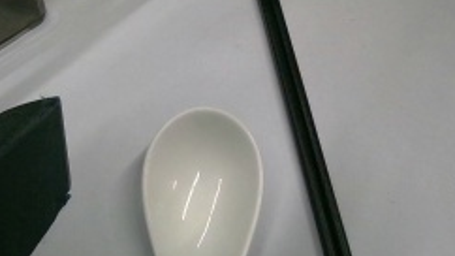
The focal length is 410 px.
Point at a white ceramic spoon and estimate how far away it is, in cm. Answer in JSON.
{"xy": [203, 166], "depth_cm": 14.8}
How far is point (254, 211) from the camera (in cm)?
14.0
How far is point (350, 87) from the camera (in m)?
0.200
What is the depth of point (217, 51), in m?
0.207
